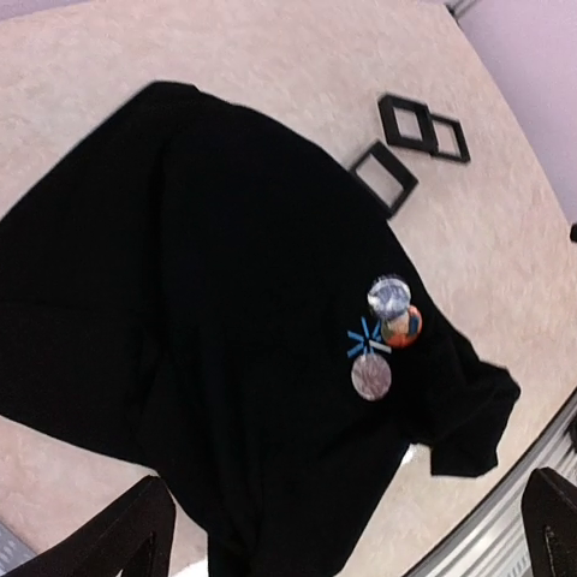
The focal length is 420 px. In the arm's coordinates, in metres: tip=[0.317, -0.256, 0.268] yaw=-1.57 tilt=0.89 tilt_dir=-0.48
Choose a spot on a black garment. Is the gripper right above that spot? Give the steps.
Black garment: pixel (160, 307)
Spot straight below the gripper: (182, 440)
Gap right in the picture ≈ -0.025 m
Gap up in the picture ≈ 0.101 m
Picture right, in the arm's axes = (cos(yaw), sin(yaw)) = (cos(-1.57), sin(-1.57)) = (0.001, -1.000)
Picture up, in the arm's axes = (-sin(yaw), cos(yaw)) = (1.000, 0.001)
Move = gap right × picture right + gap up × picture up = -0.025 × (0.001, -1.000) + 0.101 × (1.000, 0.001) = (0.101, 0.025) m
Target = tip + move = (0.317, -0.256) + (0.101, 0.025) = (0.418, -0.231) m
Distance to move = √(0.101² + 0.025²) = 0.104 m
Lined up (within 0.02 m)? 0.104 ≥ 0.02, so no
